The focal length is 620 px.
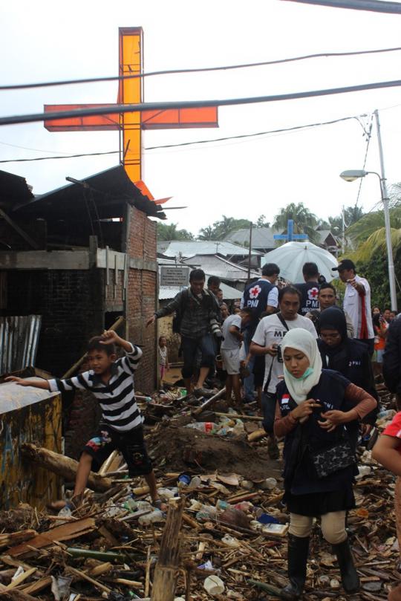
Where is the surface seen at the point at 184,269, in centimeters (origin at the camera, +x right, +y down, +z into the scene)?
(-45, -88, 1741)

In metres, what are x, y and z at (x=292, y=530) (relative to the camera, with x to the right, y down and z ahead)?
(0.61, 1.50, 4.05)

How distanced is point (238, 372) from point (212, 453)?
361cm

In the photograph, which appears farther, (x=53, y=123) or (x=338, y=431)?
(x=53, y=123)

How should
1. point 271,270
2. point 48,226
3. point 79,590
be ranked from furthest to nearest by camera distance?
point 48,226 → point 271,270 → point 79,590

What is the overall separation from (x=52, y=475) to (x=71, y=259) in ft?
18.6

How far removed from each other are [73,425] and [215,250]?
3764cm

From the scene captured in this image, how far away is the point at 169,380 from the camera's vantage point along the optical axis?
19.7m

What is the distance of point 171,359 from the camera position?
2467 centimetres

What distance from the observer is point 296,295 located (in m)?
6.41

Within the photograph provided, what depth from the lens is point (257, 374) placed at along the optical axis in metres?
8.93

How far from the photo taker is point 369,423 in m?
5.11

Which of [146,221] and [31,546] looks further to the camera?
[146,221]

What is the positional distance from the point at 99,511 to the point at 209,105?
315cm

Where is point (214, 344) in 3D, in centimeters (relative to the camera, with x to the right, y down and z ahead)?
(24, 77, 1088)

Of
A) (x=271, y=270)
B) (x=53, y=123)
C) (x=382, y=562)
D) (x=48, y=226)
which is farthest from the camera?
(x=53, y=123)

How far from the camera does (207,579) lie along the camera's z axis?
14.3 ft

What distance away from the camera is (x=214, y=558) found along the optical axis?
4809 mm

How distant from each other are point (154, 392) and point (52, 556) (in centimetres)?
1196

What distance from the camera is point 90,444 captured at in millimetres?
5602

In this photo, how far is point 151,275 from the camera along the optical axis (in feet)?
53.1

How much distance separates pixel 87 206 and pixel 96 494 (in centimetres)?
685

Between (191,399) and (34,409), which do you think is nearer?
(34,409)
